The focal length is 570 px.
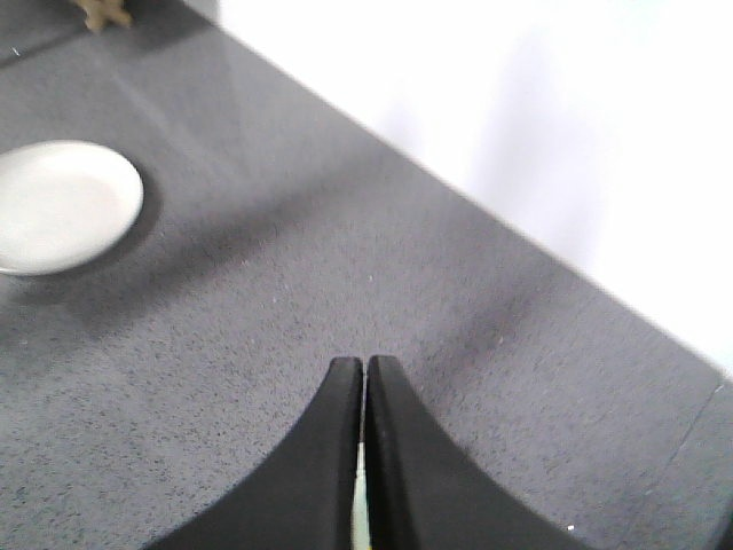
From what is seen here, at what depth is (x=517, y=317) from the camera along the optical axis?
0.607 metres

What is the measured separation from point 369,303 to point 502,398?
0.533 ft

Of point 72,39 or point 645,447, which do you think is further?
point 72,39

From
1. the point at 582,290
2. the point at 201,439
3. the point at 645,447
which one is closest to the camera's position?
the point at 201,439

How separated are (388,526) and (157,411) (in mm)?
484

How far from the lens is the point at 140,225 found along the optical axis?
2.081ft

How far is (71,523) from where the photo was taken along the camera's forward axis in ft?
1.444

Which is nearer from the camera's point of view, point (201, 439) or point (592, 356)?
point (201, 439)

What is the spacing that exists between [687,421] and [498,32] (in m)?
0.416

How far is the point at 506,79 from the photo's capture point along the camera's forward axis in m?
0.583

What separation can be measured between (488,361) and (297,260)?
23.0 centimetres

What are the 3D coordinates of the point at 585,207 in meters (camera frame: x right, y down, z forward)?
(0.223, -0.052, 0.598)

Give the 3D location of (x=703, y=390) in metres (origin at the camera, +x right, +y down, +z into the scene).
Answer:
(0.330, 0.132, 0.574)

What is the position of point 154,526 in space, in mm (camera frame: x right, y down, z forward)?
(-170, 209, 444)

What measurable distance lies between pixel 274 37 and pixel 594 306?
56.7 cm

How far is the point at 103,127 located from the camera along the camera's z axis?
2.386 feet

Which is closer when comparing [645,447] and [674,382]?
[645,447]

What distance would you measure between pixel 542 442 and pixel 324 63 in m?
0.546

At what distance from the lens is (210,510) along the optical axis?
6.5 centimetres

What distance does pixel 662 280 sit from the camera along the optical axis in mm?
581

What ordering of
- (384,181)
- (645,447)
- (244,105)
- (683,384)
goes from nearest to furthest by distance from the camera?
1. (645,447)
2. (683,384)
3. (384,181)
4. (244,105)

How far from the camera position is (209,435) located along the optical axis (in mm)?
493

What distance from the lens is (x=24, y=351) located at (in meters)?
0.526
